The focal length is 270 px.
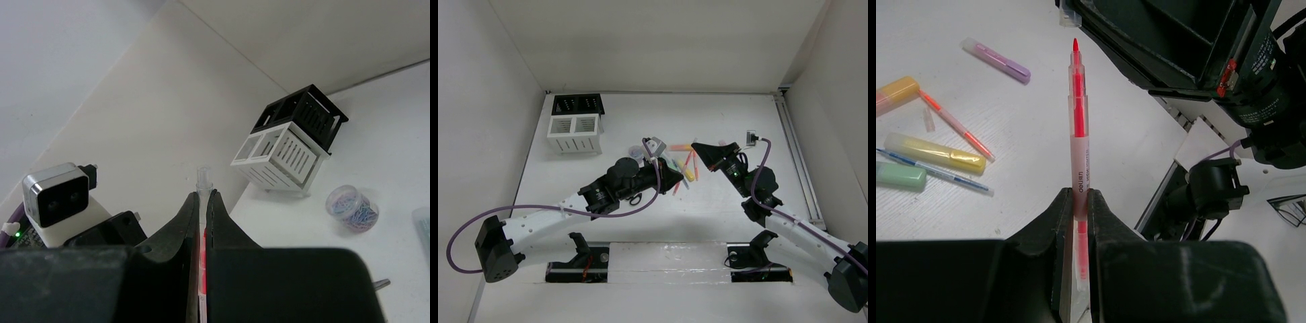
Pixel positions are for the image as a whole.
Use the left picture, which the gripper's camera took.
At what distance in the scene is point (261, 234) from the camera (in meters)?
0.63

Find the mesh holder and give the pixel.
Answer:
(305,111)

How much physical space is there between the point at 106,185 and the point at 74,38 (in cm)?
43.5

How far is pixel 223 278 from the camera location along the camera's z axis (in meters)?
0.03

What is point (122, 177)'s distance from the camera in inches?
30.86

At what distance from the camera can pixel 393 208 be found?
1.292ft

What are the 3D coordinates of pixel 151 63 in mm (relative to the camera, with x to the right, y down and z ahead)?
(-200, -310, 823)

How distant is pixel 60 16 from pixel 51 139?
35.5 centimetres

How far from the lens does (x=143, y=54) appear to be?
2.679 ft

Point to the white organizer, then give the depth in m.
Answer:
[286,157], 0.563 m

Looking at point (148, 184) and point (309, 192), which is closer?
point (309, 192)

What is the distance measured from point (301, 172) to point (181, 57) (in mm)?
540

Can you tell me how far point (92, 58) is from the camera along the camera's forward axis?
0.77 meters

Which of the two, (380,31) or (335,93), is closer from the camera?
(380,31)

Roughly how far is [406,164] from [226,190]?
54.0 cm

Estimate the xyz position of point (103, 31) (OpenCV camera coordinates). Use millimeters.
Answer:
(-339, -394, 786)

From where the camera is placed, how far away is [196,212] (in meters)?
0.11

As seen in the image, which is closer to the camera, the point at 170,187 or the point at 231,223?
the point at 231,223

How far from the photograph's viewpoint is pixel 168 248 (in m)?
0.07
